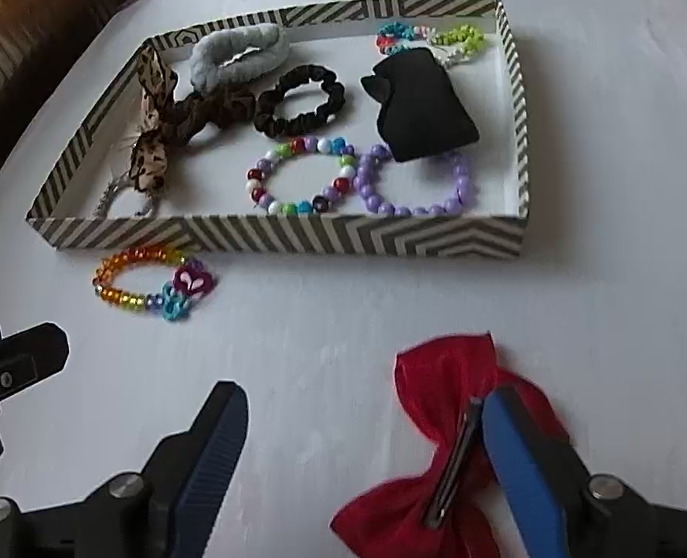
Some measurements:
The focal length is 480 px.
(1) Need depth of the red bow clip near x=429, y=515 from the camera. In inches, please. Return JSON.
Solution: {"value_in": 6.4}
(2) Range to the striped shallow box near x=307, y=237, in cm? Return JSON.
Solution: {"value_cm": 24.2}
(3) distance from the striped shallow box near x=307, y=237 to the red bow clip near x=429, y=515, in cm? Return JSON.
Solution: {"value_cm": 14.5}
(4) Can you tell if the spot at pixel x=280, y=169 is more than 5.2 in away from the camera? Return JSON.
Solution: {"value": true}
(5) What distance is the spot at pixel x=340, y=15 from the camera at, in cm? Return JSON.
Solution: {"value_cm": 34.9}
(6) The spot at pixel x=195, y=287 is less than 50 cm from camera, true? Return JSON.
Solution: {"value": true}
